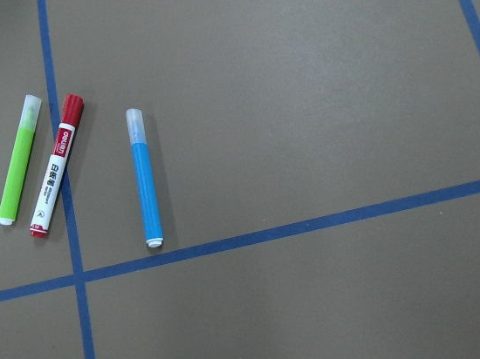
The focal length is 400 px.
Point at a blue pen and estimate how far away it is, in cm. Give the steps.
Location: (140, 157)
Opposite edges: (134, 109), (155, 247)
Apparent size = √((155 - 134)² + (247 - 109)²) = 140 px
Actual size ≈ 13.4 cm
Depth = focal length · actual size / apparent size = 400 · 13.4 / 140 = 38.3 cm
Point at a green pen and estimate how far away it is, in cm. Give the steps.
Location: (30, 111)
Opposite edges: (4, 225), (33, 96)
Apparent size = √((33 - 4)² + (225 - 96)²) = 132 px
Actual size ≈ 13.4 cm
Depth = focal length · actual size / apparent size = 400 · 13.4 / 132 = 40.6 cm
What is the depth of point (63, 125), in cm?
39.3
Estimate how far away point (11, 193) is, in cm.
39.3
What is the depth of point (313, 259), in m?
0.338
